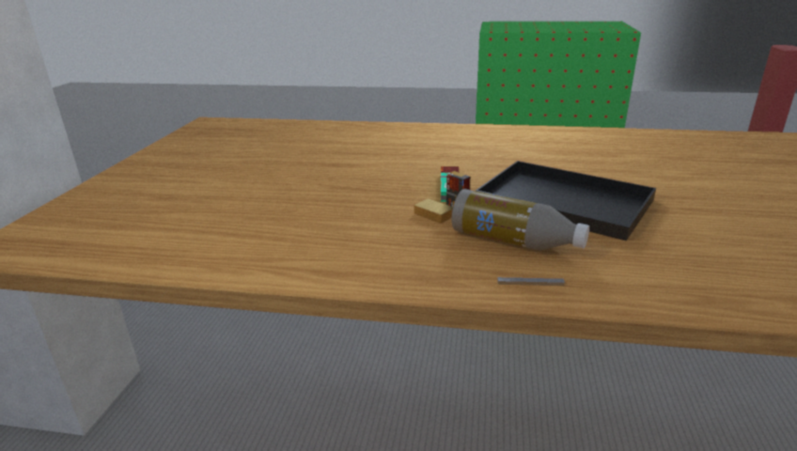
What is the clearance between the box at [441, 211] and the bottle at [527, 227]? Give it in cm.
roughly 2.5cm
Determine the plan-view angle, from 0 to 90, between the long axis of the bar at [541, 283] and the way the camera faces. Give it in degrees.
roughly 85°
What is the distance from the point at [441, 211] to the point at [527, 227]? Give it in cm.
roughly 14.8cm
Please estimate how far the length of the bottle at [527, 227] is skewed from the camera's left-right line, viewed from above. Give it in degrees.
roughly 30°
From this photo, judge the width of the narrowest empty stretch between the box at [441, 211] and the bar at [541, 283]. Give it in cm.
roughly 16.5cm
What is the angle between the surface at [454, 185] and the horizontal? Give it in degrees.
roughly 90°
